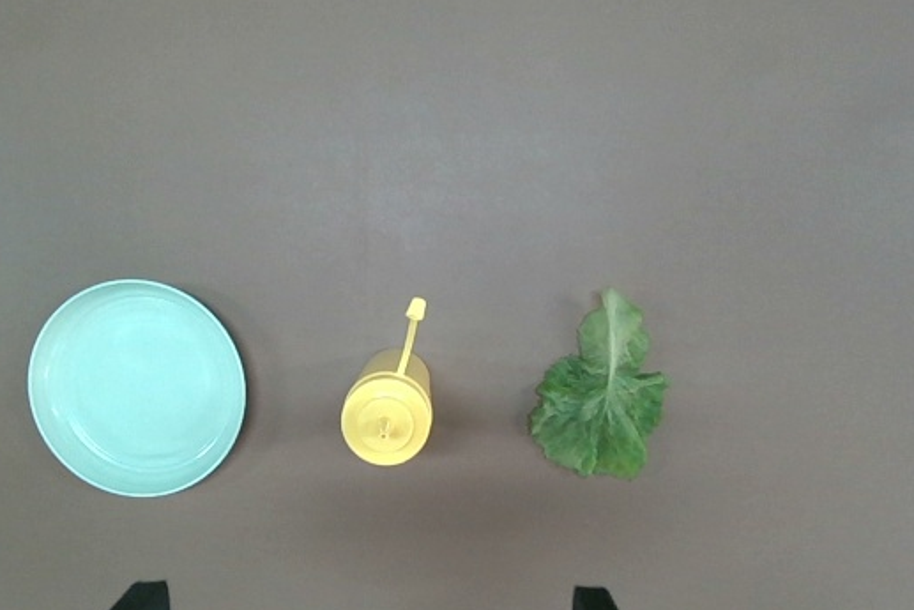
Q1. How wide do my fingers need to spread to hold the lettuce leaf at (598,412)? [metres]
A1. approx. 0.105 m

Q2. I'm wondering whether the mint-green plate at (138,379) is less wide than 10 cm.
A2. no

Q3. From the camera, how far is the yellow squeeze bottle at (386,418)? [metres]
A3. approx. 0.461 m

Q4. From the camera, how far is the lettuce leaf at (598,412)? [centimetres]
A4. approx. 61.2 cm

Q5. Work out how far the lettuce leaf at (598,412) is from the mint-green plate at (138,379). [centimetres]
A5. approx. 42.0 cm

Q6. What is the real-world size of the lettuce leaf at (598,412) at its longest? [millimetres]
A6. approx. 159 mm

